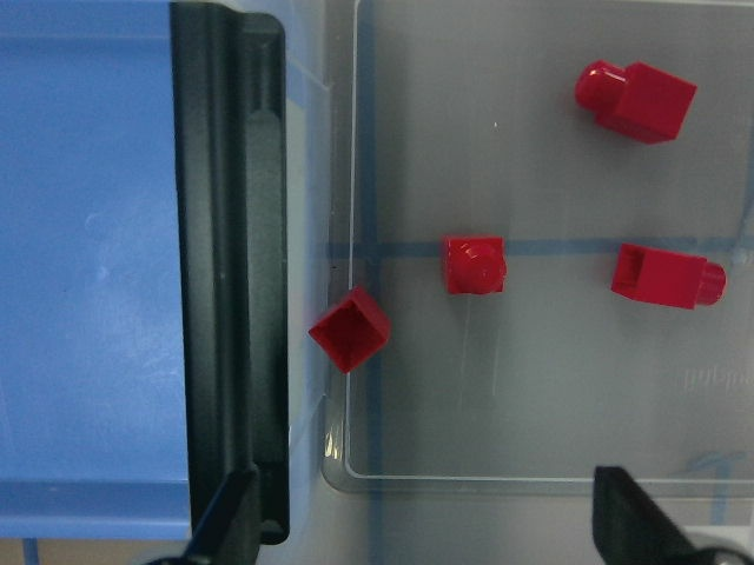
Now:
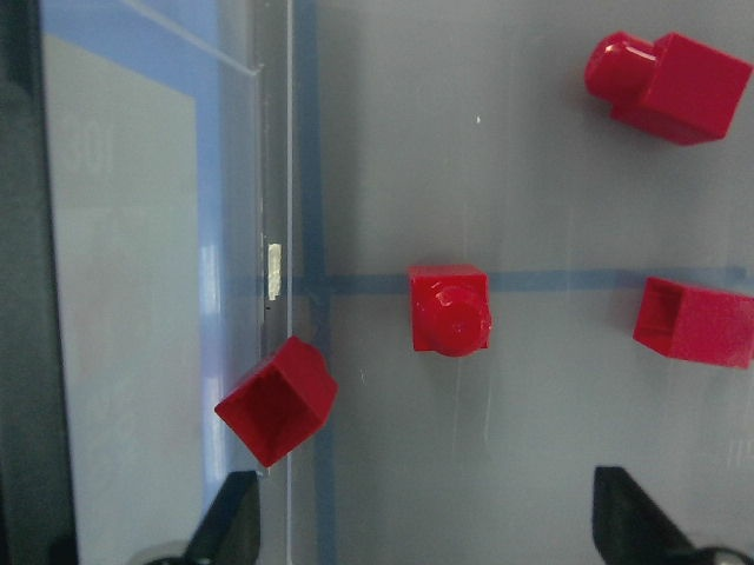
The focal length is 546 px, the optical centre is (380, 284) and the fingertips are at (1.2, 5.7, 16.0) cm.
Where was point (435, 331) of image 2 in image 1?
[466, 277]
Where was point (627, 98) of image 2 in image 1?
[606, 108]
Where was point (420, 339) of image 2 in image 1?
[453, 284]
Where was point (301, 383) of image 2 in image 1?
[369, 314]
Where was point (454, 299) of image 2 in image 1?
[479, 253]
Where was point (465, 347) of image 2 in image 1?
[489, 287]
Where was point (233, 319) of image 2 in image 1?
[314, 274]
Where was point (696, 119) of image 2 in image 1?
[655, 125]
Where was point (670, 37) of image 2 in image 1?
[636, 64]
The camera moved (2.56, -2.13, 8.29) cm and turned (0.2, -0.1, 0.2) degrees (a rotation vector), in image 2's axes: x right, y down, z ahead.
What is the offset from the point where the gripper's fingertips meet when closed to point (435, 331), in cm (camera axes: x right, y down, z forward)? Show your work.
Match in image 1: (466, 277)
Lens distortion: small
Corrected for the turn = (466, 277) rotated by (-0.2, 0.1, -0.2) degrees = (467, 279)
Parallax in y = 279 − 331 = -52 px
Pixels from centre = 279 − 284 = -5 px
Depth = (focal length × move down − pixels from centre × move ahead) / parallax = (546 × (-2.13) − (-5) × 8.29) / (-52) = (-1162.98 − (-41.45)) / (-52) = -1121.53 / (-52) = 21.6 cm
Right of the camera = (x − centre x) × depth / focal length = (435 − 380) × 21.6 / 546 = 2.2 cm
Down from the camera = (y − centre y) × depth / focal length = (331 − 284) × 21.6 / 546 = 1.9 cm
Offset = (right, down, depth) − fingertips = (2.2, 1.9, 21.6) − (1.2, 5.7, 16.0) = (1.0, -3.8, 5.6) cm
Between the fingers? no
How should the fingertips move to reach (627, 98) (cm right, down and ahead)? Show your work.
Match in image 1: (606, 108)
Lens distortion: small
Corrected for the turn = (606, 108) rotated by (-0.2, 0.1, -0.2) degrees = (606, 109)
Parallax in x = 606 − 627 = -21 px
Pixels from centre = 606 − 380 = 226 px
Depth = (focal length × move right − pixels from centre × move ahead) / parallax = (546 × 2.56 − 226 × 8.29) / (-21) = (1397.76 − 1873.54) / (-21) = -475.78 / (-21) = 22.7 cm
Right of the camera = (x − centre x) × depth / focal length = (627 − 380) × 22.7 / 546 = 10.3 cm
Down from the camera = (y − centre y) × depth / focal length = (98 − 284) × 22.7 / 546 = -7.7 cm
Offset = (right, down, depth) − fingertips = (10.3, -7.7, 22.7) − (1.2, 5.7, 16.0) = (9.1, -13.4, 6.7) cm
Between the fingers? no
